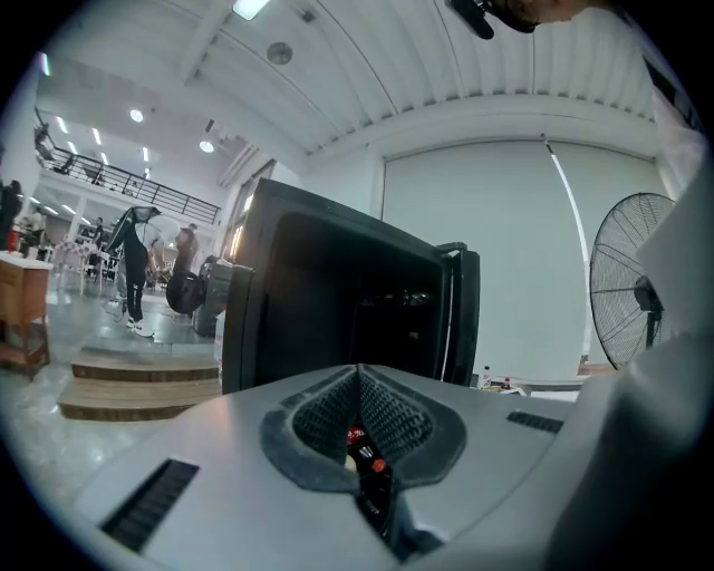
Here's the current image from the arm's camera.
Operator: camera to the point at (365, 252) distance pls
(A) 0.30 m
(B) 0.77 m
(C) 0.48 m
Robot: (A) 0.30 m
Operator: the depth at the point at (205, 220)?
(A) 1.57 m
(B) 4.72 m
(C) 8.18 m
(D) 2.72 m
Robot: (B) 4.72 m
Operator: Can you tell how far the point at (428, 220) is from the camera?
(A) 3.22 m
(B) 0.31 m
(C) 1.47 m
(D) 0.67 m
Robot: (C) 1.47 m
Operator: Tell me how far it is between the point at (365, 252) and the point at (205, 220).
(A) 7.43 m
(B) 3.52 m
(C) 15.69 m
(D) 33.13 m
Robot: (A) 7.43 m
Operator: Where along the depth axis is the point at (228, 210), counting from the camera?
(A) 19.86 m
(B) 2.60 m
(C) 10.09 m
(D) 5.13 m
Robot: (D) 5.13 m
